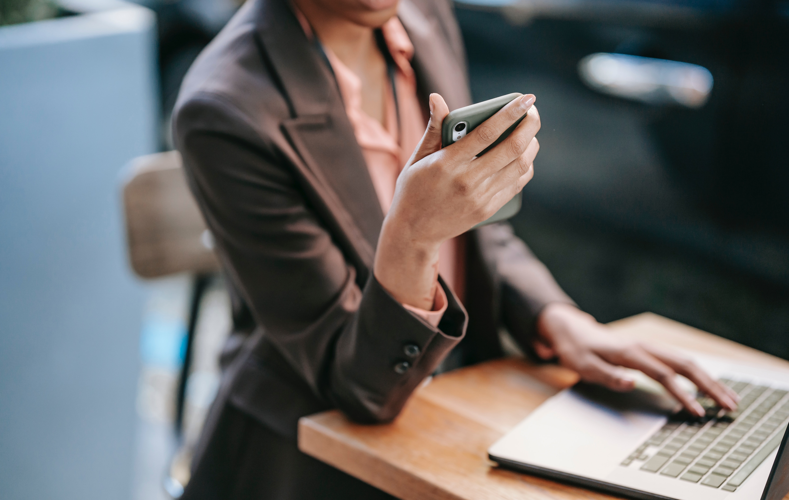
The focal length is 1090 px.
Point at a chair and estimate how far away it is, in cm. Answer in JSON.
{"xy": [166, 255], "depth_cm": 193.2}
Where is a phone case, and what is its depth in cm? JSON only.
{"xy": [471, 125], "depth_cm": 107.2}
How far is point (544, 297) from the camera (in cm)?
154.4
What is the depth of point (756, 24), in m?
2.366
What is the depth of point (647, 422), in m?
1.270
